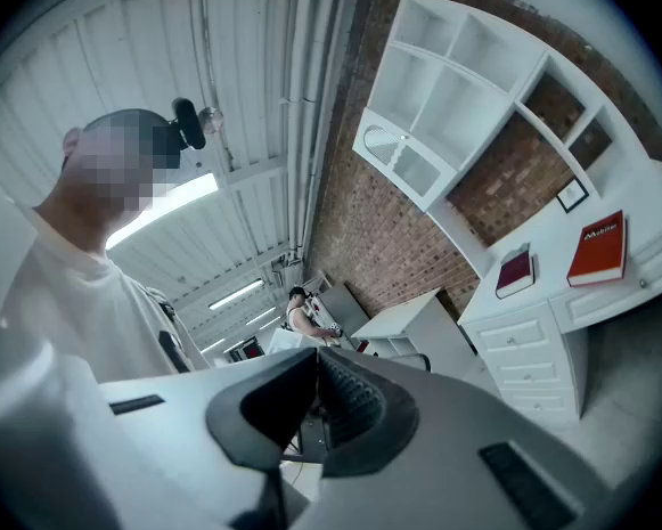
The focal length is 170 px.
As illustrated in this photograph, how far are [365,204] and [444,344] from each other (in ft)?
4.883

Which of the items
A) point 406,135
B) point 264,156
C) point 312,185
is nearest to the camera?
point 406,135

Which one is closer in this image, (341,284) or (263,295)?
(341,284)

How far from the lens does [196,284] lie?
105.77 inches

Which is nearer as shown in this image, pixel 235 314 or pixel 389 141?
pixel 389 141

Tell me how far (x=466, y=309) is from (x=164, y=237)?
2.883 meters

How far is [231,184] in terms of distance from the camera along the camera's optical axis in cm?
153.0

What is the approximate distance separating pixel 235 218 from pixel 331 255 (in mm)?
1626

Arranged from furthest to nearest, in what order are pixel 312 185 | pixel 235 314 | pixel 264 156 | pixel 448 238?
pixel 235 314 > pixel 312 185 > pixel 264 156 > pixel 448 238

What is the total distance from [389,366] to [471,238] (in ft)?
3.983

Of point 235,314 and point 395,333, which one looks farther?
point 235,314

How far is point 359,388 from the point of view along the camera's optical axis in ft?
0.237

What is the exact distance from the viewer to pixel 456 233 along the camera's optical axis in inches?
35.51

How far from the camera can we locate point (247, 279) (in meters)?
3.588

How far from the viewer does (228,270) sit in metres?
3.049

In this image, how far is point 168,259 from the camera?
1852 mm

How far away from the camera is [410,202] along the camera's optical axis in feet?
4.267

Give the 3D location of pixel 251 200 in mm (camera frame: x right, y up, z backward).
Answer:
(-1076, 888, -2129)

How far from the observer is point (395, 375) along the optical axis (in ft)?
0.234

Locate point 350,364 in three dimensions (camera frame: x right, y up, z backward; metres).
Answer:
(0.011, -0.054, -0.087)

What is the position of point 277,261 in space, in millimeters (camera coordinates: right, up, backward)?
(-1265, 82, -3962)

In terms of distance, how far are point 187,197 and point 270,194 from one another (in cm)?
126.7

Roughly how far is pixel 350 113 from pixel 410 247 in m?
1.335
